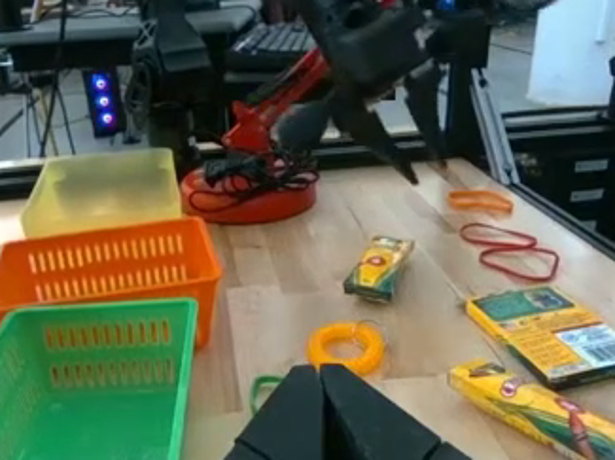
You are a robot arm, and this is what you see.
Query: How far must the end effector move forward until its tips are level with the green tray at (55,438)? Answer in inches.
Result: approximately 7.8 inches
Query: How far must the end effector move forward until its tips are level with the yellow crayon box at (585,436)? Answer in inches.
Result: approximately 6.1 inches
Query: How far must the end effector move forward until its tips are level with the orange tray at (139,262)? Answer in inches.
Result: approximately 14.1 inches
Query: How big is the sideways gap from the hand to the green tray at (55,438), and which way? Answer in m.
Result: left: 0.129 meters
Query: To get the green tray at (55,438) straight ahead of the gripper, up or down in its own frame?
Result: down
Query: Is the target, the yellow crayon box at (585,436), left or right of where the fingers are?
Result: right
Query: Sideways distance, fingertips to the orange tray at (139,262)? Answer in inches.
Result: left: 4.3 inches
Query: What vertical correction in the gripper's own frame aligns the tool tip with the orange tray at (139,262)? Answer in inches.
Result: down: 3.7 inches
